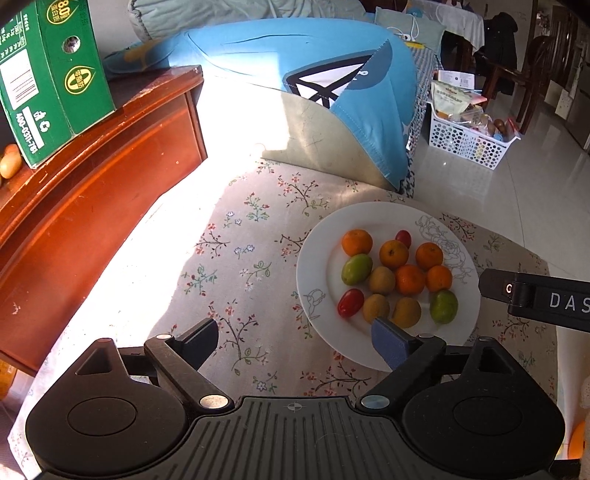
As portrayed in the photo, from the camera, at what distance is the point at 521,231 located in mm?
755

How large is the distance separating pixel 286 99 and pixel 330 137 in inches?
3.03

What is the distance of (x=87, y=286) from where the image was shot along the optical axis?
28.9cm

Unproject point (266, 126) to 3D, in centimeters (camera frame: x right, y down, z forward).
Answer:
(-4.2, -18.5, 36.6)

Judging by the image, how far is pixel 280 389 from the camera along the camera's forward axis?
0.731 ft

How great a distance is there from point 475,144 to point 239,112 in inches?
41.39

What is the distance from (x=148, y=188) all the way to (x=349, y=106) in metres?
0.292

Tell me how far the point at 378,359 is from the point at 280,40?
362 mm

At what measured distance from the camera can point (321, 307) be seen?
25.6 cm

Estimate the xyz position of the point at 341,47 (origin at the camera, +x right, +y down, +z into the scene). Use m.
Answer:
(0.051, -0.230, 0.240)

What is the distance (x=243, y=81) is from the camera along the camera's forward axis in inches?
12.54

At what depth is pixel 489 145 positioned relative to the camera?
883 millimetres

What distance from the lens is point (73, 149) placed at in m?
0.202

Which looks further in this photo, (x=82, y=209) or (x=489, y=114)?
(x=489, y=114)

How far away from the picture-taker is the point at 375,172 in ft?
1.143

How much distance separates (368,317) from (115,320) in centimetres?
27.5

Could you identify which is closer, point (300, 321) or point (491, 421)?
point (491, 421)

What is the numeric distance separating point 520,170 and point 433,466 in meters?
1.545

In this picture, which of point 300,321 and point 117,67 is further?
point 117,67

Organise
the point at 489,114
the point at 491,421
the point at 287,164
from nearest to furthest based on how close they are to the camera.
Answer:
the point at 491,421 < the point at 287,164 < the point at 489,114

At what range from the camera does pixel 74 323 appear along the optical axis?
25.6 centimetres

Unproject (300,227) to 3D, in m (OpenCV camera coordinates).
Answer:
(0.005, -0.033, 0.331)

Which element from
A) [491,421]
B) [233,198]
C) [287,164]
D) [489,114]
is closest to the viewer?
[491,421]
